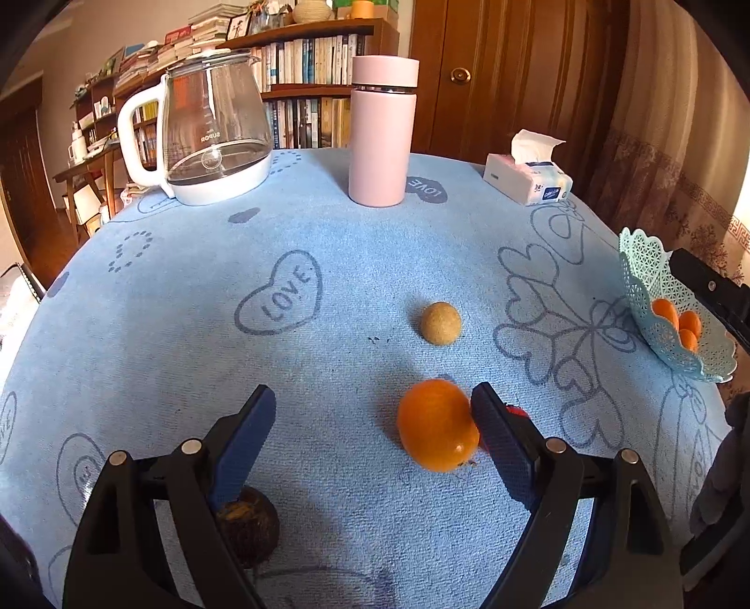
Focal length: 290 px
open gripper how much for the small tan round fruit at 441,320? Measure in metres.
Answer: 0.025 metres
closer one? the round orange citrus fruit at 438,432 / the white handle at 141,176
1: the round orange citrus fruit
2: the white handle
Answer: 1
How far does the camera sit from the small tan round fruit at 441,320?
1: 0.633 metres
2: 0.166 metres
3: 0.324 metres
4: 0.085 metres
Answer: 2
